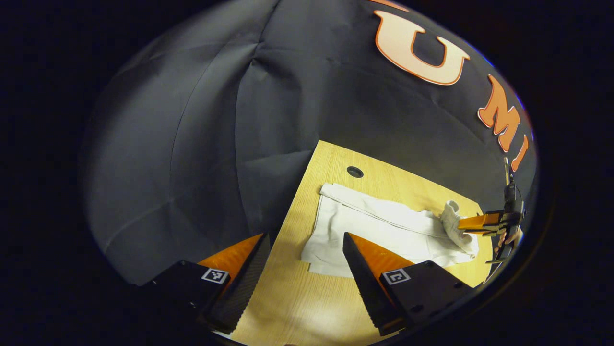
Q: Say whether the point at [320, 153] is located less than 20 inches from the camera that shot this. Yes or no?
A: Yes
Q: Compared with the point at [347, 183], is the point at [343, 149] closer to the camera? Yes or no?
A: No
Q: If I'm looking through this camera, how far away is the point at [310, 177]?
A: 6.5 inches, roughly.
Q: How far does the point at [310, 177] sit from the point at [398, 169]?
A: Roughly 6.5 inches.
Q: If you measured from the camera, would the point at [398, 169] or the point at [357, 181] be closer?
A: The point at [357, 181], by the look of it.
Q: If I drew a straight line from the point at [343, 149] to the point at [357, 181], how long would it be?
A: The distance is about 3.0 inches.
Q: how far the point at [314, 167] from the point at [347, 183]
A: About 1.7 inches apart.
